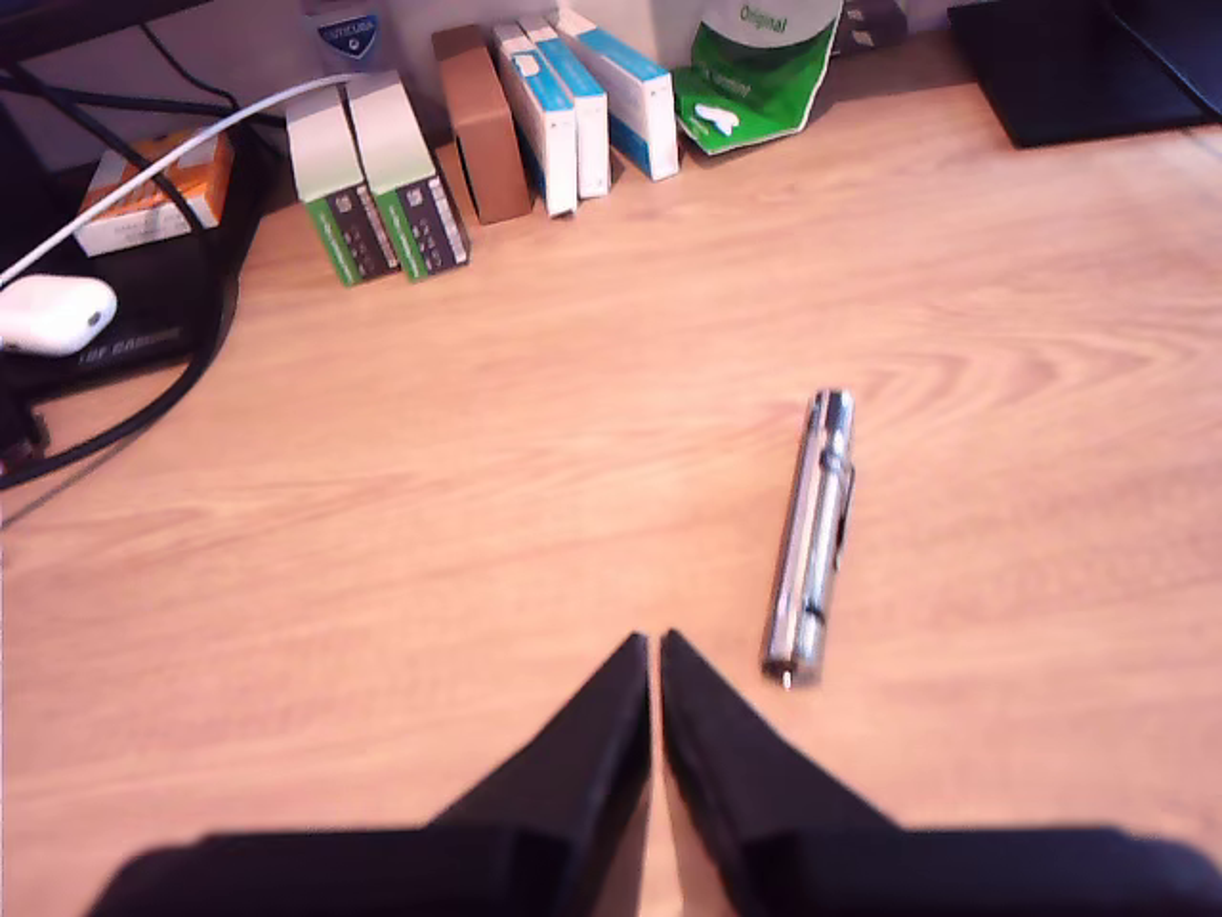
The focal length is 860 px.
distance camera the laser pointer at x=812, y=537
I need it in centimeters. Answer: 25.6 cm, roughly.
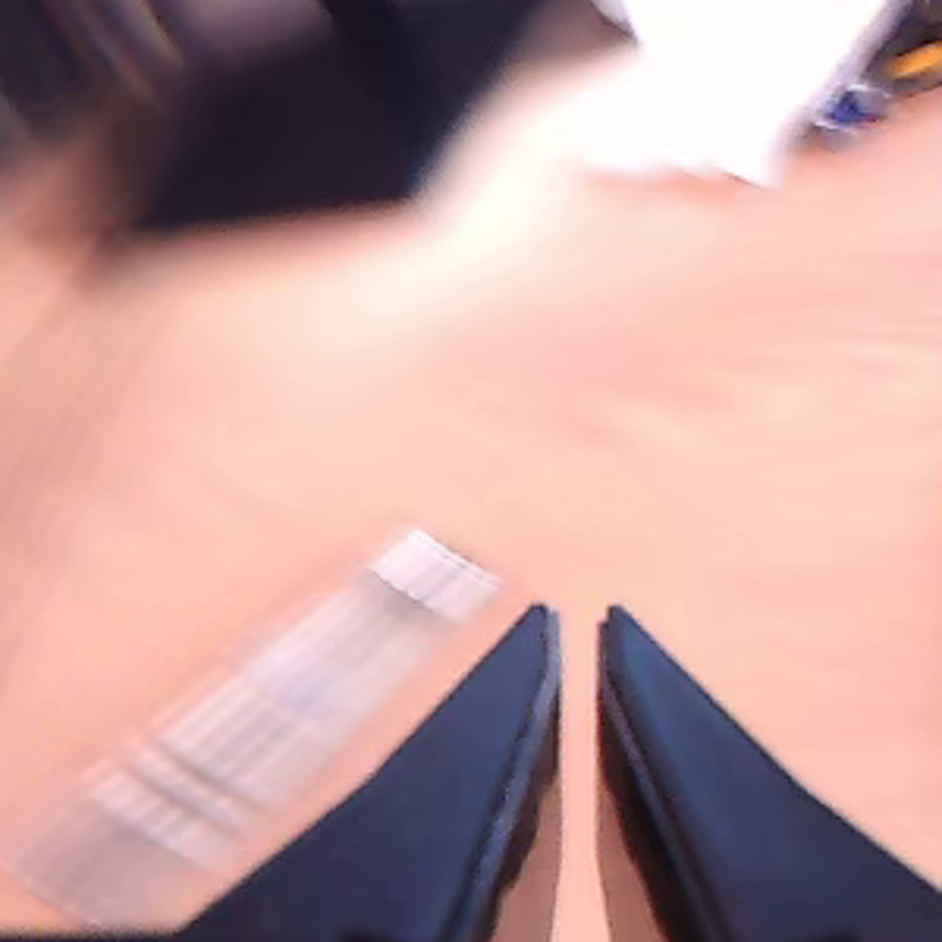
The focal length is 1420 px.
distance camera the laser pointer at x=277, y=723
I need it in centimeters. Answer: 32.5 cm, roughly.
